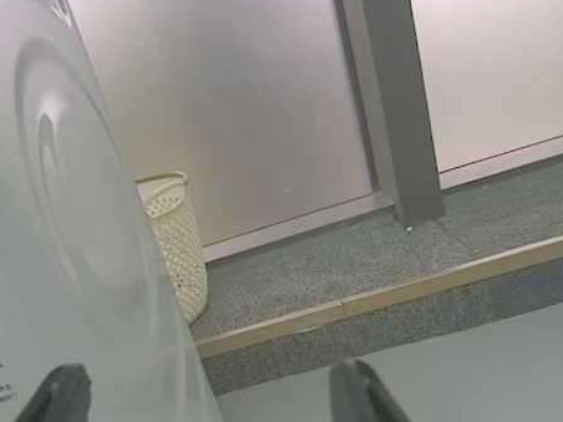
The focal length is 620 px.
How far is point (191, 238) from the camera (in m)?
1.102
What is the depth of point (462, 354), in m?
1.011
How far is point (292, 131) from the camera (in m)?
1.323
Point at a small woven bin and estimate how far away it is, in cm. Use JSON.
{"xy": [166, 197], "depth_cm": 104.1}
